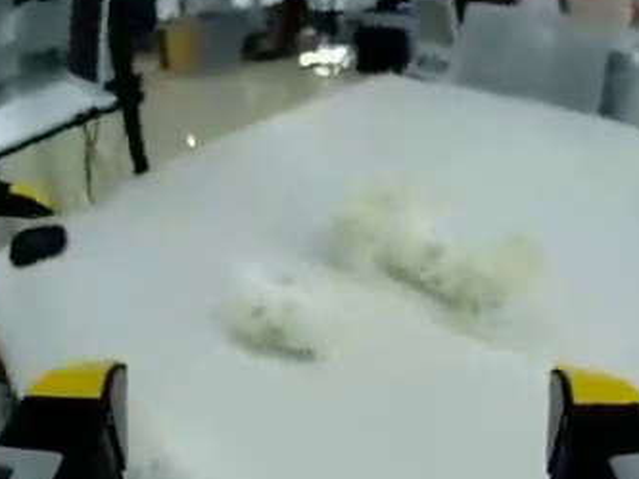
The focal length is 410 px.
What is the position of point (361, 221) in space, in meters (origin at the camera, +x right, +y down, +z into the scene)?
(0.041, -0.017, 0.394)

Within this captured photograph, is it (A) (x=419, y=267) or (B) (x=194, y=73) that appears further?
(B) (x=194, y=73)

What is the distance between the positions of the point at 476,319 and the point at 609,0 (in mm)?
2265

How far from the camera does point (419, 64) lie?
7.404 feet

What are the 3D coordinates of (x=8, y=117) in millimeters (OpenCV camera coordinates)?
(-587, -206, 575)

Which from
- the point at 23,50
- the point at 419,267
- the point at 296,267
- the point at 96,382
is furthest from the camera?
the point at 23,50

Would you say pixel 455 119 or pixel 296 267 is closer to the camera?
pixel 296 267

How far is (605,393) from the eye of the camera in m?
0.082

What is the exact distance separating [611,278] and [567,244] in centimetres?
8.0

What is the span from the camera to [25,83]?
405.9 cm

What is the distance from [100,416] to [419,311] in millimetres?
341

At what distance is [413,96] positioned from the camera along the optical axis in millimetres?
1012

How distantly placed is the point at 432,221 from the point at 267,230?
0.215 meters

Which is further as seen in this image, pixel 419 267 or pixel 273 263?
pixel 273 263

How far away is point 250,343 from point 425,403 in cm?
16.2

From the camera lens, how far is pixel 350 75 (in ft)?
14.197

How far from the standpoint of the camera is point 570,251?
0.433 metres

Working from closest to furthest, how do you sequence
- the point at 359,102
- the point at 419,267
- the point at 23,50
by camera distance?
1. the point at 419,267
2. the point at 359,102
3. the point at 23,50

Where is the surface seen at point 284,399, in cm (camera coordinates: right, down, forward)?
(-2.8, 13.0, 31.1)

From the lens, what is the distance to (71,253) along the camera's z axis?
0.485 metres

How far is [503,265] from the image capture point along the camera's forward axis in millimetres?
311

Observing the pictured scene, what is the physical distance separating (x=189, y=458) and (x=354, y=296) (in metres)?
0.225

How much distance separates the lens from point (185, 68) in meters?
4.723
